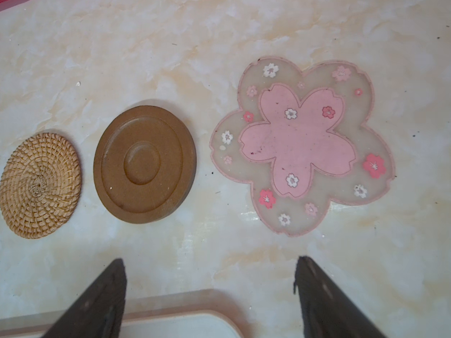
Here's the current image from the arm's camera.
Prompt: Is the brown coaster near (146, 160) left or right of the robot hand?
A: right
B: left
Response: B

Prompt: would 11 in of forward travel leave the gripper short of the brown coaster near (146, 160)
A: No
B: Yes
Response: A

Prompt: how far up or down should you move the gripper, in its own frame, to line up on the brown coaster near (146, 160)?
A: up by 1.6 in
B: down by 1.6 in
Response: B

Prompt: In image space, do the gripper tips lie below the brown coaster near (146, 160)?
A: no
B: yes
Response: B

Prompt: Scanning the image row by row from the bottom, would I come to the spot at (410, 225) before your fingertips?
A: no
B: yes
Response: A

